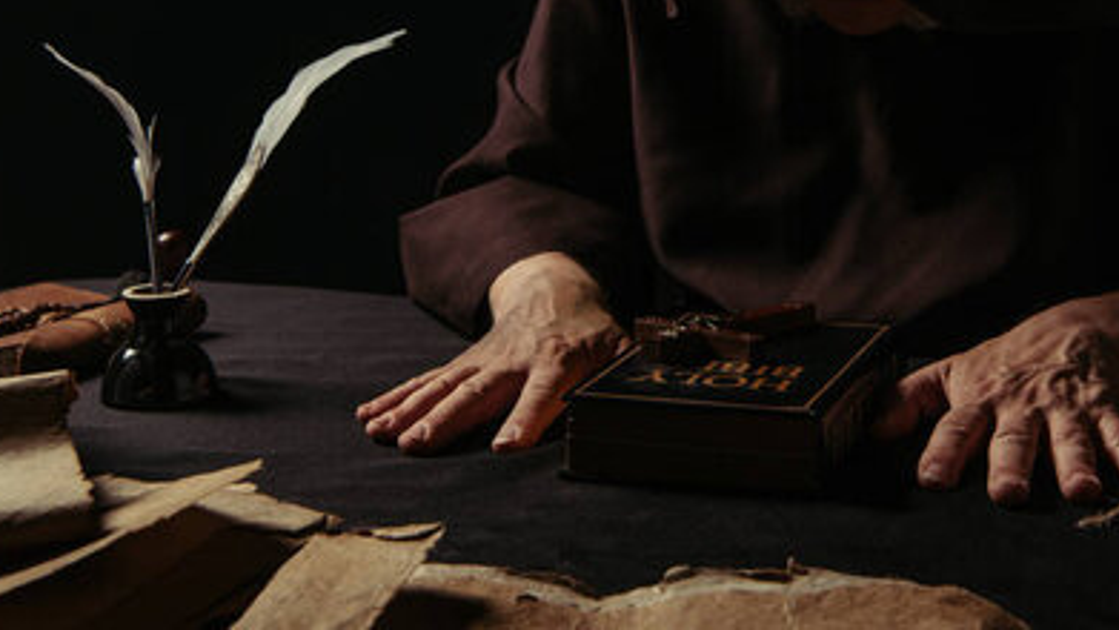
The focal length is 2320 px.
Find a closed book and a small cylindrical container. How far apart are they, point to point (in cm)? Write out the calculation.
Closed book: at (731, 413), depth ≈ 133.0 cm
Small cylindrical container: at (158, 356), depth ≈ 149.8 cm
Difference in the image plane ≈ 36.6 cm
Depth difference = 149.8 - 133.0 = 16.8 cm
Distance = sqrt(difference in the image plane^2 + depth difference^2) = sqrt(36.6^2 + 16.8^2) = 40.3 cm
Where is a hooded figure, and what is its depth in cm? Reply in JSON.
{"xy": [1003, 64], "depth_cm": 175.0}
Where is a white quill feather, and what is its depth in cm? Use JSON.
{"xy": [276, 133], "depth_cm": 154.0}
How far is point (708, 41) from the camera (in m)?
1.865
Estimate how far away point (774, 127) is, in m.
1.823
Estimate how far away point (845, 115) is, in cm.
180.3
